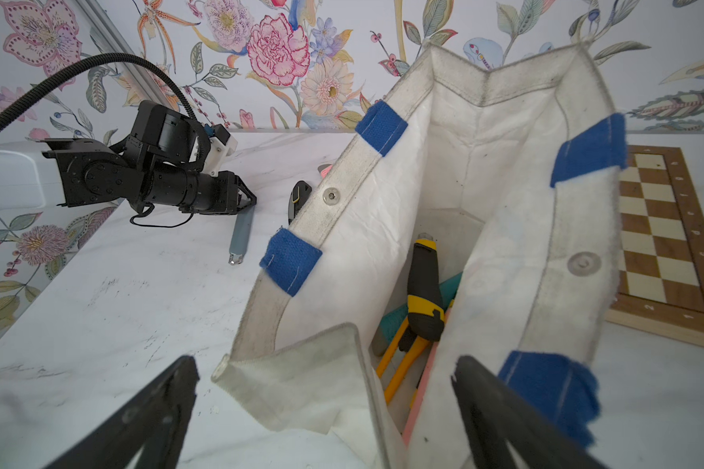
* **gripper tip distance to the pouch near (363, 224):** 14.3 centimetres
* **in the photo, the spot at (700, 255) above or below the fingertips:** above
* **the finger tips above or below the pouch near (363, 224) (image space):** below
